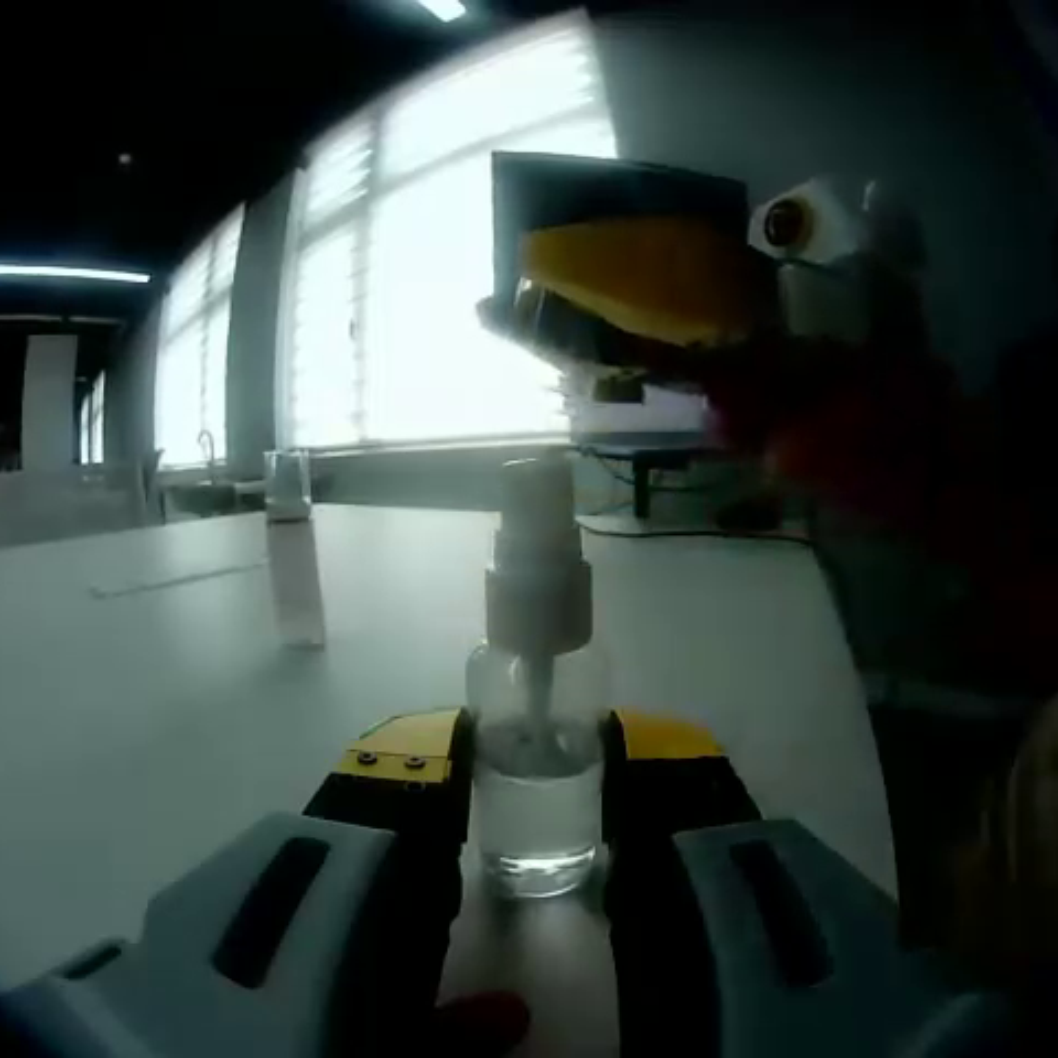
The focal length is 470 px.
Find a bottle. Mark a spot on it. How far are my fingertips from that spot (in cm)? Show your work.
Where the fingertips would meet: pixel (503, 693), depth ≈ 12.4 cm
Bottle: pixel (536, 677), depth ≈ 8.7 cm
Forward = object depth - fingertip depth = 8.7 - 12.4 = -3.7 cm
Right of the fingertips ≈ 0.7 cm
Down from the fingertips ≈ -1.8 cm
Straight-line distance = sqrt(forward^2 + right^2 + down^2) = sqrt((-3.7)^2 + 0.7^2 + (-1.8)^2) = 4.2 cm
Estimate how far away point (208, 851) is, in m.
0.09
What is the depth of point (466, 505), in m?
1.63
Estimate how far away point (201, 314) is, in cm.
276.6
